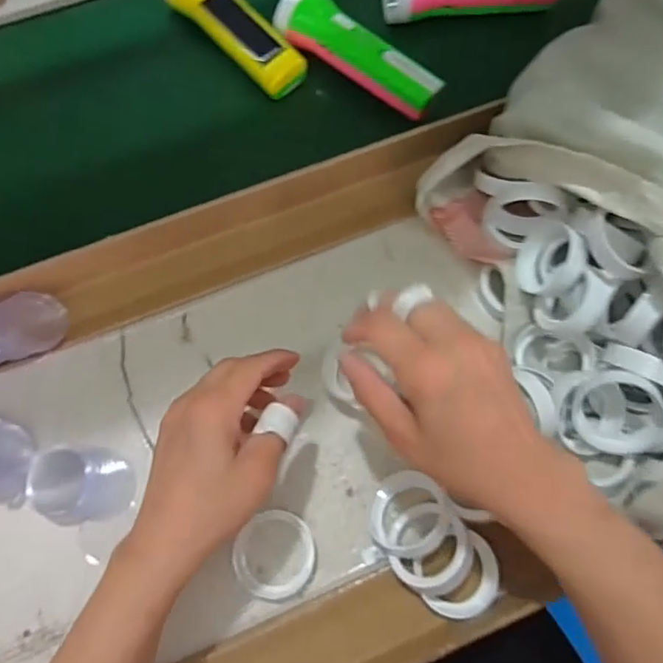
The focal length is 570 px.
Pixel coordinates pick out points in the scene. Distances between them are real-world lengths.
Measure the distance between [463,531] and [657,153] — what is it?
10.19 inches

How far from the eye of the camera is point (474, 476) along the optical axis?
0.29m

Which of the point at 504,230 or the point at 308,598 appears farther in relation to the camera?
the point at 504,230

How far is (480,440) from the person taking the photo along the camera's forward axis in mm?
282

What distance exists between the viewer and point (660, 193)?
1.085ft

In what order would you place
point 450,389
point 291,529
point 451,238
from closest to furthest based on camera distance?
point 450,389
point 291,529
point 451,238

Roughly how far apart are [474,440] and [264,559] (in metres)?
0.20

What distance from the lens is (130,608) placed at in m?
0.28

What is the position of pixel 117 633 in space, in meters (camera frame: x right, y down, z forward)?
(-0.103, 0.144, 0.280)

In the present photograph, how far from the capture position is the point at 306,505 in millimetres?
412

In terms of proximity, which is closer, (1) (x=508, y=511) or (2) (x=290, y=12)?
(1) (x=508, y=511)

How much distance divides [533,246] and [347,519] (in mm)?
241

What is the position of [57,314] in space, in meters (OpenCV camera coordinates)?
(-0.210, -0.013, 0.432)

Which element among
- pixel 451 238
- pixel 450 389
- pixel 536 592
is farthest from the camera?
pixel 451 238

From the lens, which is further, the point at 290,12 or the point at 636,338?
the point at 290,12

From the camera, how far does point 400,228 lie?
1.515 ft

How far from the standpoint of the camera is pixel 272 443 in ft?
1.07

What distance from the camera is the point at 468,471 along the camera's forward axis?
287 millimetres

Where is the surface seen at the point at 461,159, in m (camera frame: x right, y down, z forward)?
(0.093, -0.124, 0.404)

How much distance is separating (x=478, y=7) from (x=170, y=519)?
516 millimetres

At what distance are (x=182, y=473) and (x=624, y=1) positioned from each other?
0.46m

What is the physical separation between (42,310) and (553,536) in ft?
1.22

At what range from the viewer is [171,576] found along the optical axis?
0.29 meters
